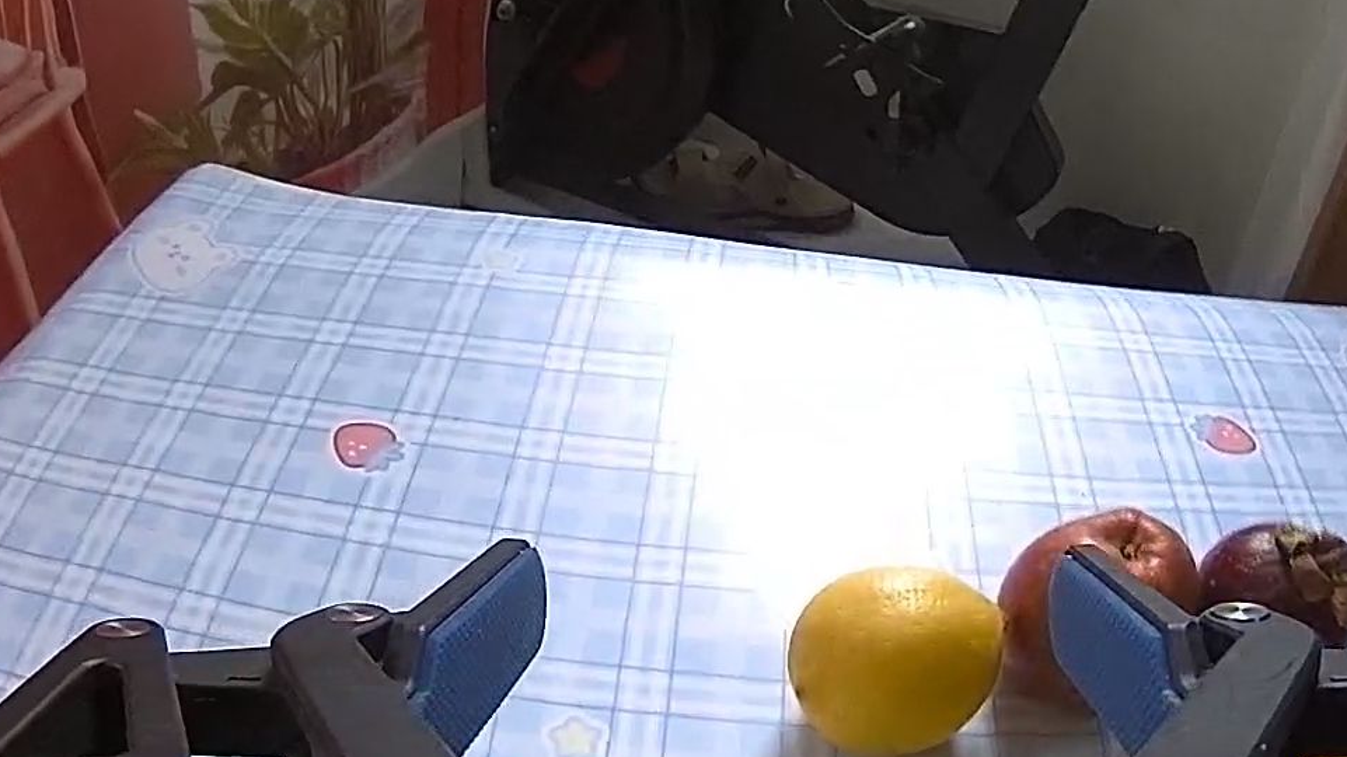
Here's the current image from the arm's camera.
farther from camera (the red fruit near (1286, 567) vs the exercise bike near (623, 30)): exercise bike
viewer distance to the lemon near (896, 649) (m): 0.27
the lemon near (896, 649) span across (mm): 59
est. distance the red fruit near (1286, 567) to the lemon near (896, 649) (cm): 13
